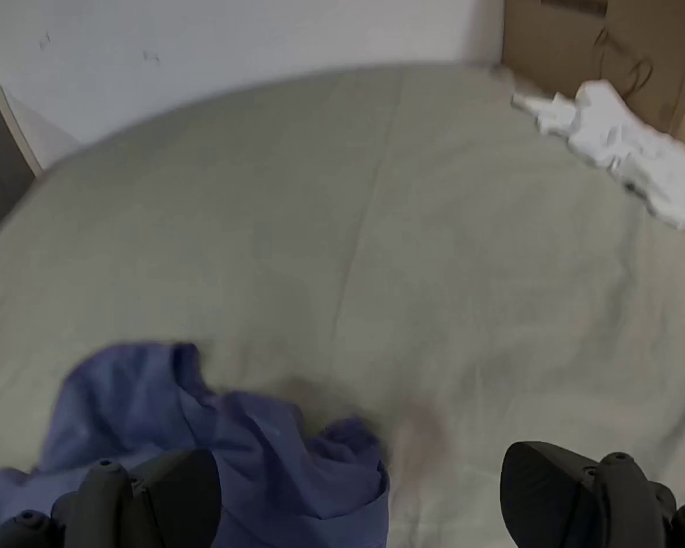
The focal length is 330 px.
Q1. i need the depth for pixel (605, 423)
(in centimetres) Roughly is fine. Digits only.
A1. 13

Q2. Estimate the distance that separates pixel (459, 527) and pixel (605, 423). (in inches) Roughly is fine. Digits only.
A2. 4

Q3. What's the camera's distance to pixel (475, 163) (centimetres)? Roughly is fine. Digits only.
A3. 32

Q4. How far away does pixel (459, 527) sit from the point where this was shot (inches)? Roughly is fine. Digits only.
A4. 4

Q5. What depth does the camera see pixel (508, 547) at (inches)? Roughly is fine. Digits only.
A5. 4

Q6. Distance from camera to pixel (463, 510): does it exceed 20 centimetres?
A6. no

